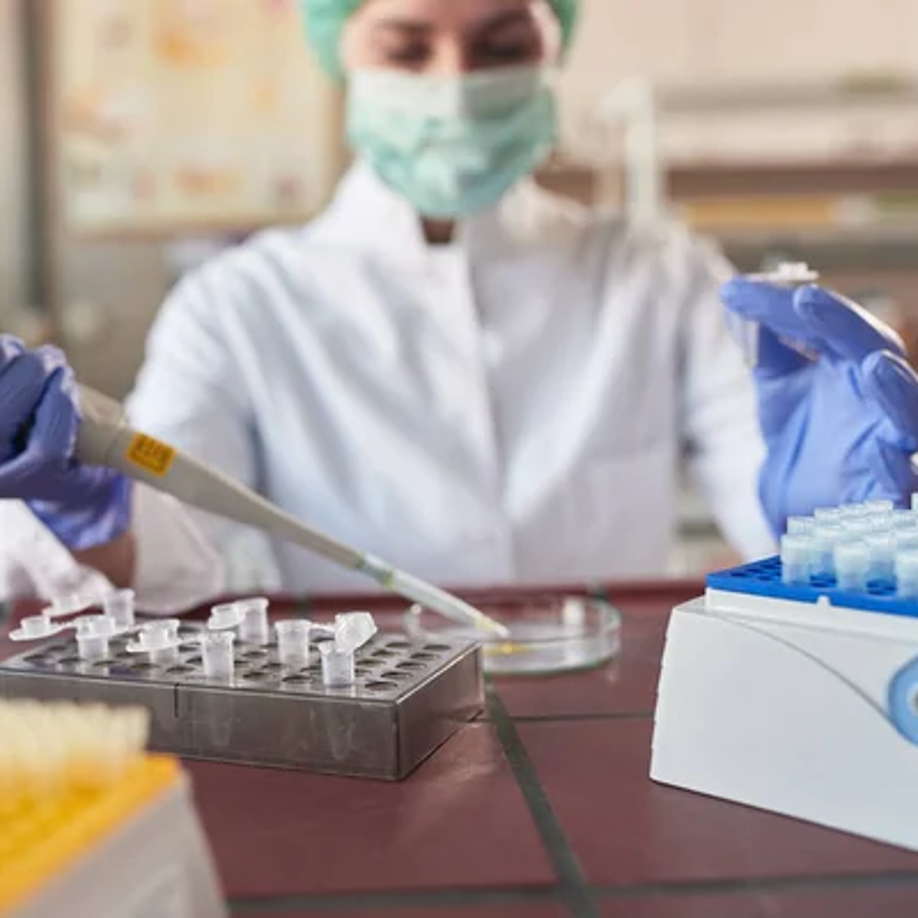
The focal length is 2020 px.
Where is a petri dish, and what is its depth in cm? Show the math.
Pixel: (535, 634)
Edges: (409, 634), (618, 636)
Span in pixels = sqrt((618 - 409)^2 + (636 - 634)^2) = 209 px
Real span ≈ 8.3 cm
Depth = focal length * real span / span in pixels = 2020 * 8.3 / 209 = 80.2 cm
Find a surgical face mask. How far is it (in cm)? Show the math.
Pixel: (450, 134)
Edges: (347, 134), (554, 131)
Span in pixels = sqrt((554 - 347)^2 + (134 - 131)^2) = 207 px
Real span ≈ 11.4 cm
Depth = focal length * real span / span in pixels = 2020 * 11.4 / 207 = 111.2 cm
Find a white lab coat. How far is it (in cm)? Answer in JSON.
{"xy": [439, 400], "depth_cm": 111.4}
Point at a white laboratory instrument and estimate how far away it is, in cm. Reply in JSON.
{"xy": [104, 437], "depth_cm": 79.8}
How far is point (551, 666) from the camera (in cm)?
78.2
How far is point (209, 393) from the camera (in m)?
1.089
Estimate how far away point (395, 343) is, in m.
1.116
